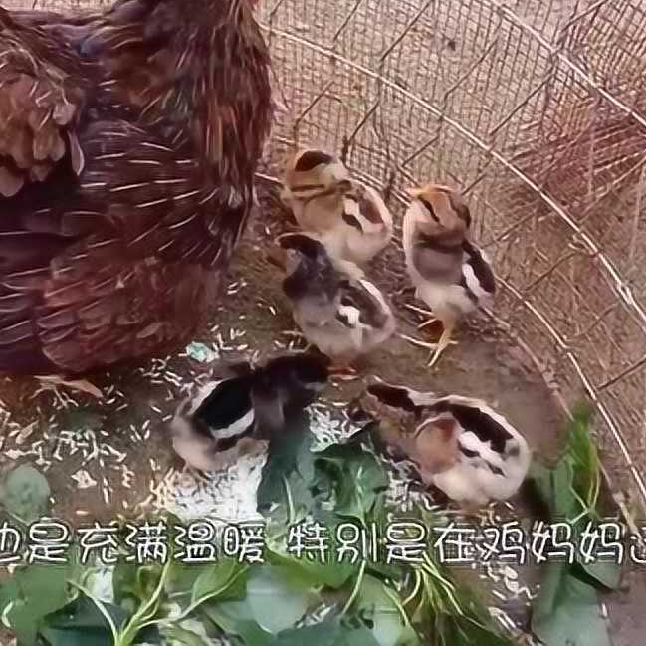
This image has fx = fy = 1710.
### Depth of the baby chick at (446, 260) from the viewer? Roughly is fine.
About 93 centimetres

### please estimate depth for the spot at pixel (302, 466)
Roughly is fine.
About 90 centimetres

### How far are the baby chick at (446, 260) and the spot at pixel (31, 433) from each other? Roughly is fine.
About 24 centimetres

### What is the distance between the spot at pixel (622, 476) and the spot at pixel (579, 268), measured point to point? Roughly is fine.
About 12 centimetres

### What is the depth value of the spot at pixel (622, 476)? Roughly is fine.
About 91 centimetres

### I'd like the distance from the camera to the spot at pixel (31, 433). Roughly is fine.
About 91 centimetres

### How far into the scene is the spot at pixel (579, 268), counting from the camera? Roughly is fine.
About 95 centimetres

